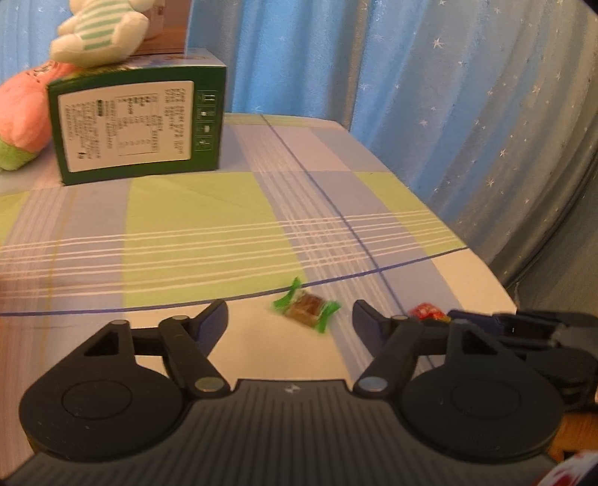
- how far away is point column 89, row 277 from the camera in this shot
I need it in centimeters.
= 18.2
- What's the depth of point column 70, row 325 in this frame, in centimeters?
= 14.9
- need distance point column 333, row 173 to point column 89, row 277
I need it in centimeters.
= 32.5
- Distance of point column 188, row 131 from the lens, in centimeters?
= 28.1
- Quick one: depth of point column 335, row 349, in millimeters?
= 191
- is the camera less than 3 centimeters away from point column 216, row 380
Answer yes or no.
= no
